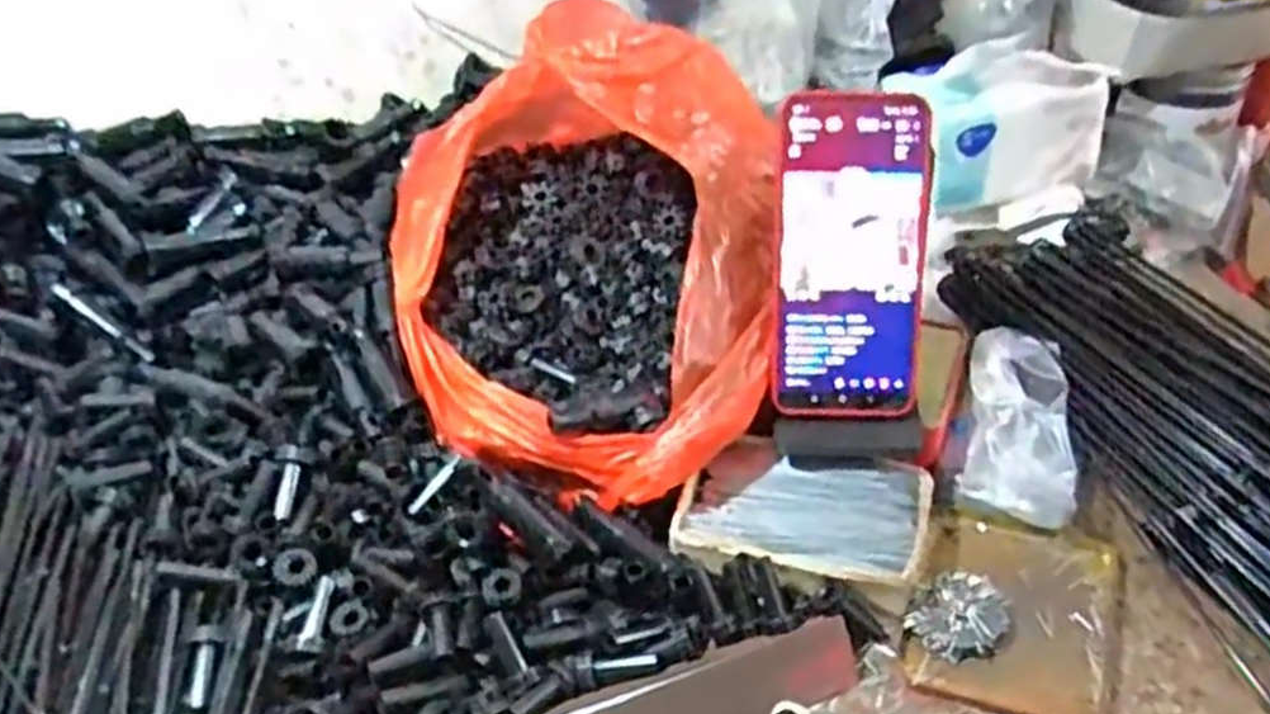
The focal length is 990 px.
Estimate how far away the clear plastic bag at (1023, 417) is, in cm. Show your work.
Edge pixels: (1034, 336), (1011, 518)
True span parallel to the image plane ≈ 10.4 cm
Span in the image = sqrt((1034 - 1011)^2 + (518 - 336)^2) = 183 px
Distance from the camera = focal length * true span / span in the image = 990 * 10.4 / 183 = 56.3 cm
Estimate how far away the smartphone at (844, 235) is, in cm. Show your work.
Edge pixels: (858, 93), (850, 416)
True span parallel to the image plane ≈ 16.8 cm
Span in the image = sqrt((858 - 850)^2 + (416 - 93)^2) = 323 px
Distance from the camera = focal length * true span / span in the image = 990 * 16.8 / 323 = 51.5 cm
